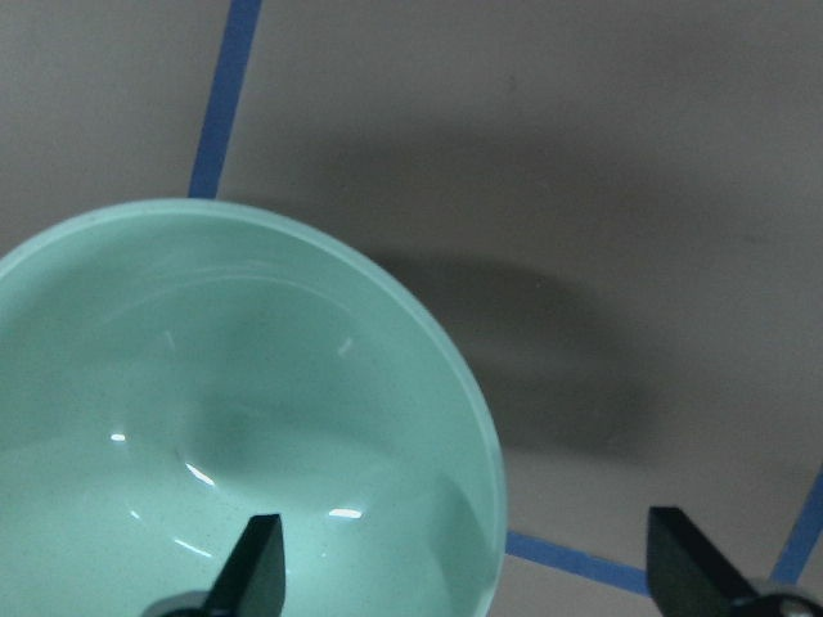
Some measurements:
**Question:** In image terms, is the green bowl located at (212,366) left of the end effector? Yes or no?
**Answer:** yes

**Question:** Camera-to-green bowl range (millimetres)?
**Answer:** 196 millimeters

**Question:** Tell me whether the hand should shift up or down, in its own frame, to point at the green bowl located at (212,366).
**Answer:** up

